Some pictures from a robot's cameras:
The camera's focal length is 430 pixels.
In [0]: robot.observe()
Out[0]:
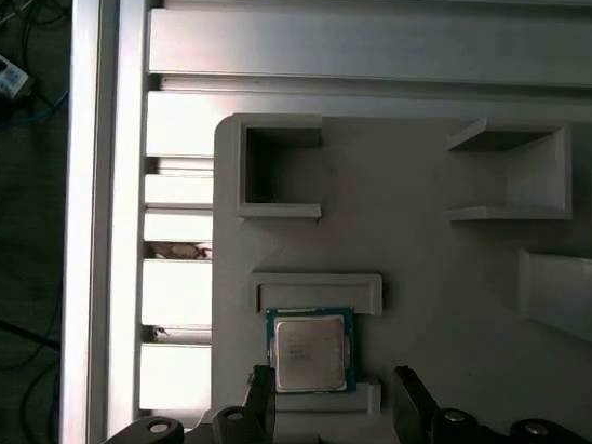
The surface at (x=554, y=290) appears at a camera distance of 0.172 meters.
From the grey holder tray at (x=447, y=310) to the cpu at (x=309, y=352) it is 0.067 meters.
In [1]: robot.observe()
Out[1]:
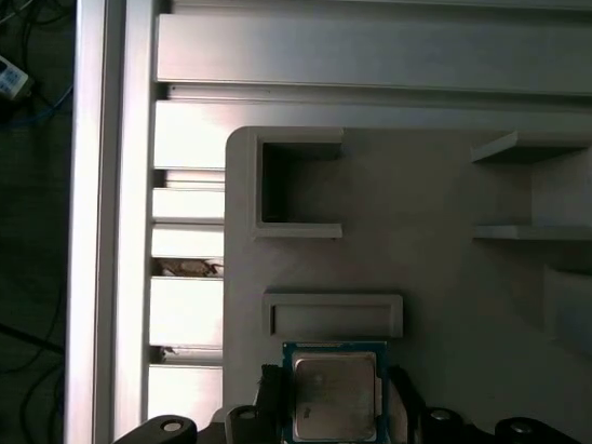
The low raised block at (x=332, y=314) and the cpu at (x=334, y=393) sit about 0.035 meters from each other.
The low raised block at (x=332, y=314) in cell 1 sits 0.178 meters from the camera.
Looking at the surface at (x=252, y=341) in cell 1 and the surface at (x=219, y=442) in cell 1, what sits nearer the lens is the surface at (x=219, y=442) in cell 1.
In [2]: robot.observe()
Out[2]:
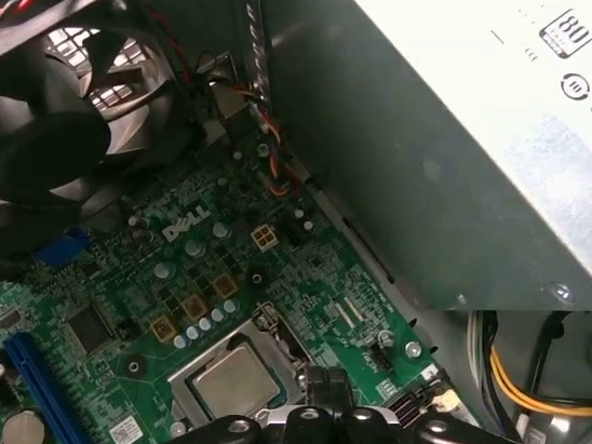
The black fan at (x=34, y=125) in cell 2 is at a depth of 0.119 meters.
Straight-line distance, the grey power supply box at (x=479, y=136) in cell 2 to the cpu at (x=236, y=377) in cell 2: 0.167 meters.
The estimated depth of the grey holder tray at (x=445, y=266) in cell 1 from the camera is 0.186 meters.
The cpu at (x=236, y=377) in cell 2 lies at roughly 0.209 meters from the camera.
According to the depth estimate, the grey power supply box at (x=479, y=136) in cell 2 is 0.089 meters from the camera.
